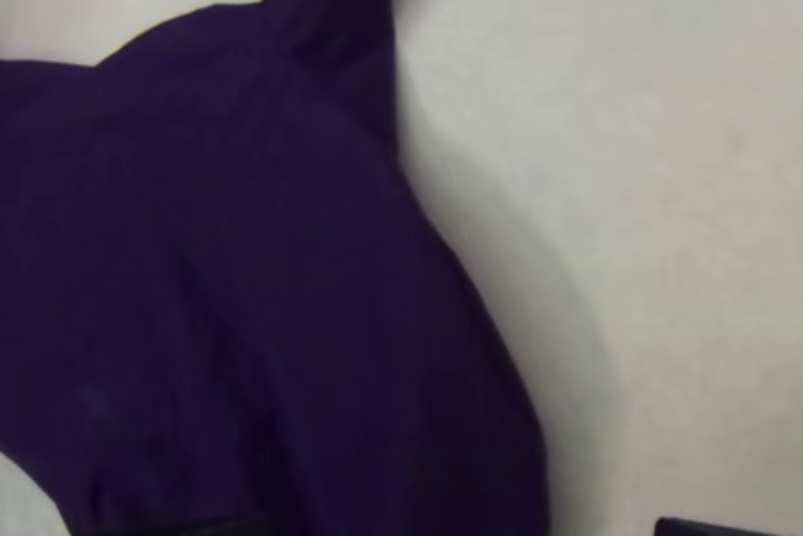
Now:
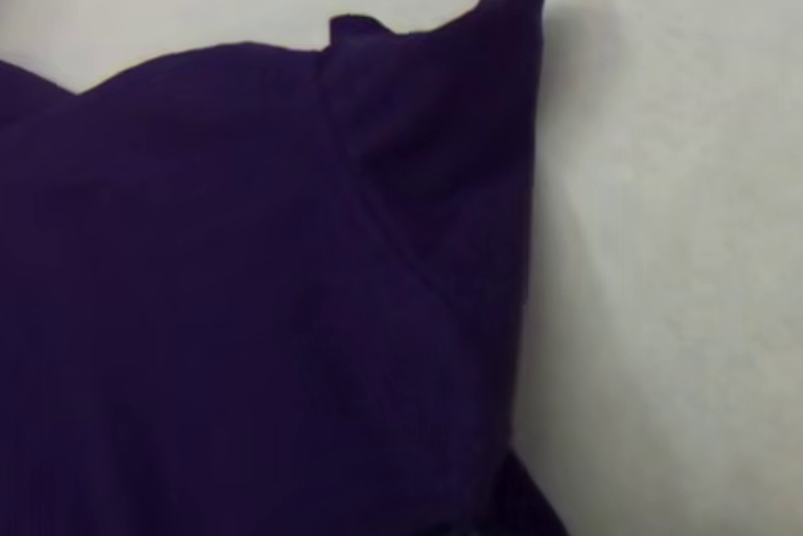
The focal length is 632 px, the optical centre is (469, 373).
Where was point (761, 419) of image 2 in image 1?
[541, 146]
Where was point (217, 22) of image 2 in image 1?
[189, 2]
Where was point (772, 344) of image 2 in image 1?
[543, 105]
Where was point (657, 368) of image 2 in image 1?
[474, 131]
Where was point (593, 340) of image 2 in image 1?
[436, 125]
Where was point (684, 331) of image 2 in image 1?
[488, 109]
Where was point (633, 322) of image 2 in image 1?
[458, 110]
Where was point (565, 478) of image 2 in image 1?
[429, 199]
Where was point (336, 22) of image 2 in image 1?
out of view
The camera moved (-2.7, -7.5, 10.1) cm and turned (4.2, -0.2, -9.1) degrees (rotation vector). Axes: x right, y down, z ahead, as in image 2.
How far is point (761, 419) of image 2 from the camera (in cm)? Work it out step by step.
Same point in image 1: (541, 146)
Lens distortion: too large to triangulate
Estimated depth ~ 13.6 cm
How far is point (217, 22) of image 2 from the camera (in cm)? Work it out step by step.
Same point in image 1: (189, 2)
Lens distortion: too large to triangulate
Estimated depth ~ 19.8 cm
